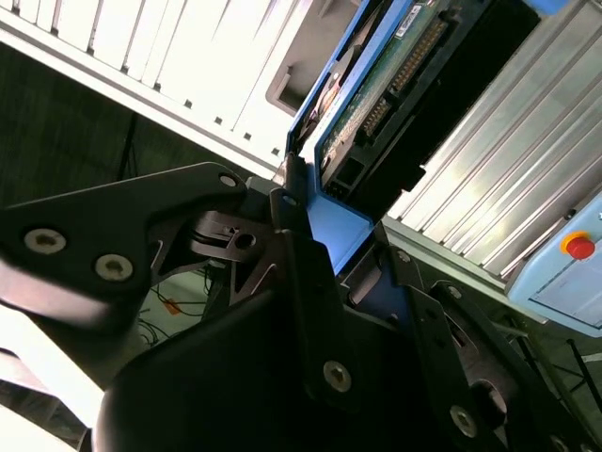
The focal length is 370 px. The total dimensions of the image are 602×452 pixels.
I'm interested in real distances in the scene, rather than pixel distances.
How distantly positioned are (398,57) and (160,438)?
0.382 ft

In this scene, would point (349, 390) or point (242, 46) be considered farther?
point (242, 46)

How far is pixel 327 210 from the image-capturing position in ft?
0.430

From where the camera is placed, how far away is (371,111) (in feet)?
0.394

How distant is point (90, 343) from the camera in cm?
6.7

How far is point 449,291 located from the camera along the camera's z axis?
0.391 feet

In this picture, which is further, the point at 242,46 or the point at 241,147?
the point at 241,147

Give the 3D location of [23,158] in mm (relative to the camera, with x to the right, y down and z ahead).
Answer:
(-1035, -243, 1377)

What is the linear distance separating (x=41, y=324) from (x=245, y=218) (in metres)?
0.055

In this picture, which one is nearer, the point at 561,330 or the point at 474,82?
the point at 474,82

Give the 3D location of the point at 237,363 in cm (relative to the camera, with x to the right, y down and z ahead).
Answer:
(-1.1, 2.5, 6.7)

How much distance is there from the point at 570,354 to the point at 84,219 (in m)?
2.217

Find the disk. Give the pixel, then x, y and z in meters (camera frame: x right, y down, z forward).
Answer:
(395, 85), at (0.029, -0.042, 0.114)

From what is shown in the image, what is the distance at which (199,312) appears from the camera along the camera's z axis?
154.7cm

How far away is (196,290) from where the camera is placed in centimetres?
149.0

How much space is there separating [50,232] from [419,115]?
0.101 m

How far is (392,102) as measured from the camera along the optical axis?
0.377 feet

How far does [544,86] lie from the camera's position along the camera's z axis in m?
0.426
